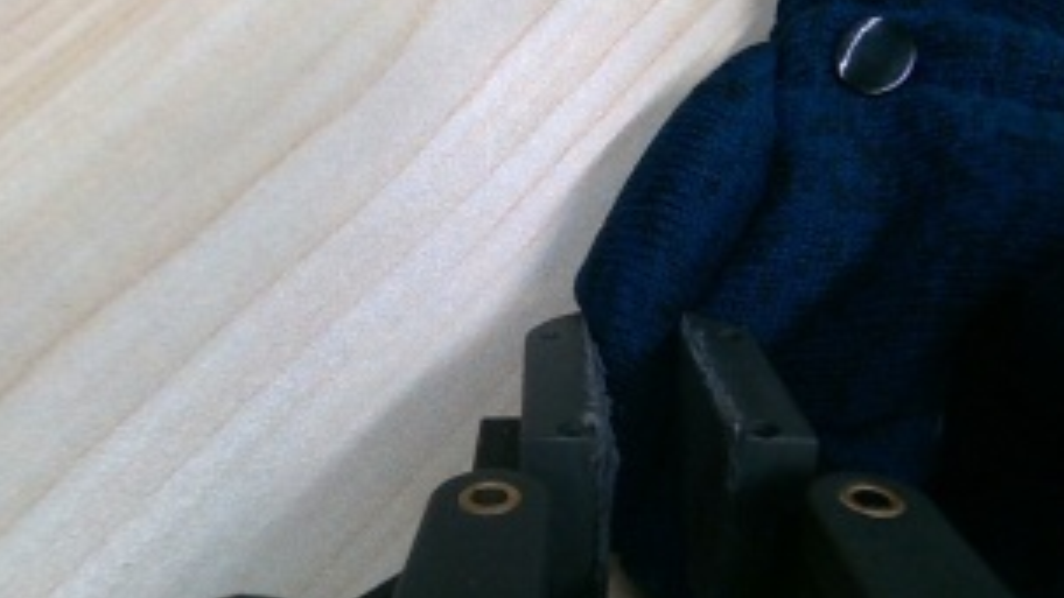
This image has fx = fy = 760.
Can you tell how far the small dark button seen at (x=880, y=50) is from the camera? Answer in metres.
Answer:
It's 0.107 metres away.
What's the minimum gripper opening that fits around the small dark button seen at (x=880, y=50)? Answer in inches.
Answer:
That'd be about 0.4 inches.
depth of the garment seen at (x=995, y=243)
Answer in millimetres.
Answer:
Maybe 96 millimetres.
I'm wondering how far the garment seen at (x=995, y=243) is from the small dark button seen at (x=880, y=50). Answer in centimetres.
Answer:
I get 3.2 centimetres.
